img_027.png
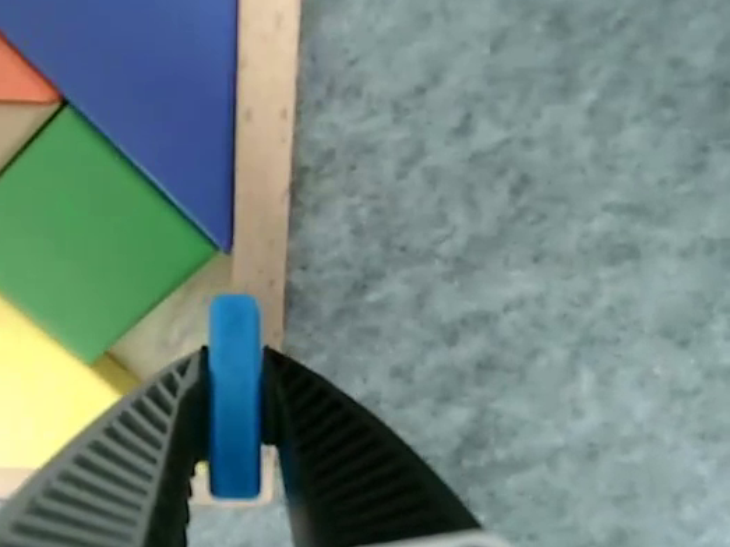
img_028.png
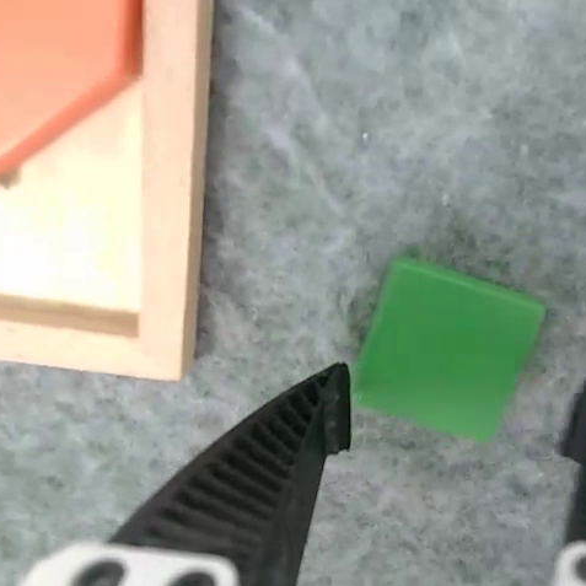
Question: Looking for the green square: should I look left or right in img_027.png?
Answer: left

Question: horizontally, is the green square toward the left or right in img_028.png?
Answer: right

